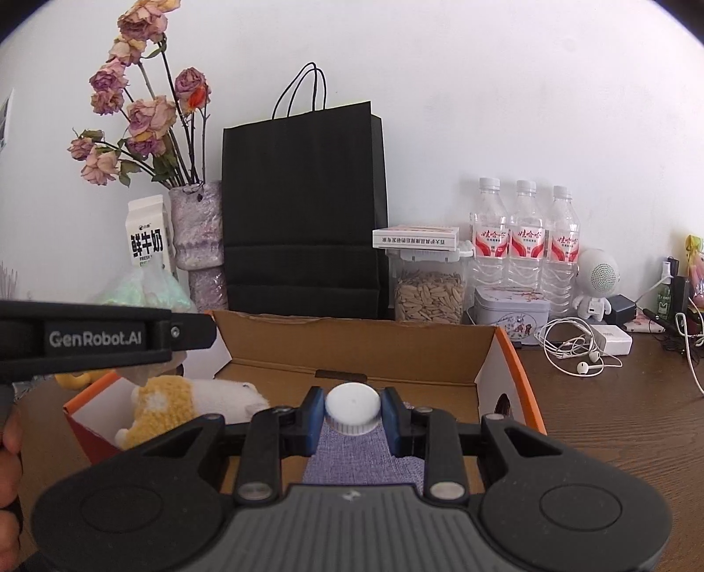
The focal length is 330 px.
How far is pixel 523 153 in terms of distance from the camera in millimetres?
436

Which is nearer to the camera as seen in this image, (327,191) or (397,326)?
(397,326)

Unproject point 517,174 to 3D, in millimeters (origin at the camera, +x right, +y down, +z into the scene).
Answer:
(270, -235, 451)

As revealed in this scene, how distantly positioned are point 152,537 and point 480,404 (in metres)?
0.299

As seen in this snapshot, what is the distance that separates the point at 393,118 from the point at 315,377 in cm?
42.6

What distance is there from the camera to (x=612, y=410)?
25.4 centimetres

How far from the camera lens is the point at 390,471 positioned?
21.4 cm

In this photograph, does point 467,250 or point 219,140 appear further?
point 219,140

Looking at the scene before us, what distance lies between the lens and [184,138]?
49.6 centimetres

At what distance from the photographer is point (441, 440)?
7.6 cm

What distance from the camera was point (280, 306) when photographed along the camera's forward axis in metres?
0.507

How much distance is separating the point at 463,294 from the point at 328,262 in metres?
0.194

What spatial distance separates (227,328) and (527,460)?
36.8 centimetres

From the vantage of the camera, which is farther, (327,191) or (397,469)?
(327,191)

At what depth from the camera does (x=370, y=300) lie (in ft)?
1.522

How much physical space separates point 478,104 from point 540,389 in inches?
17.42

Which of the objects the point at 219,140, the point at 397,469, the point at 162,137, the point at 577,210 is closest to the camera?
the point at 397,469

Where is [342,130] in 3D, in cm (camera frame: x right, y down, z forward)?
(-1.5, -25.4, 39.3)

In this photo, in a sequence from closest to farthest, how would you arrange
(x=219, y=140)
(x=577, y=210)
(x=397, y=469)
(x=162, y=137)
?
(x=397, y=469)
(x=162, y=137)
(x=577, y=210)
(x=219, y=140)

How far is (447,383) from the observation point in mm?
332

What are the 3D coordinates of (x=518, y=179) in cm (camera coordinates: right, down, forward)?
(27.3, -22.6, 45.4)

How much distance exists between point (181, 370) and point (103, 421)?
11.5 centimetres

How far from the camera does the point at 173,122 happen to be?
0.392 m
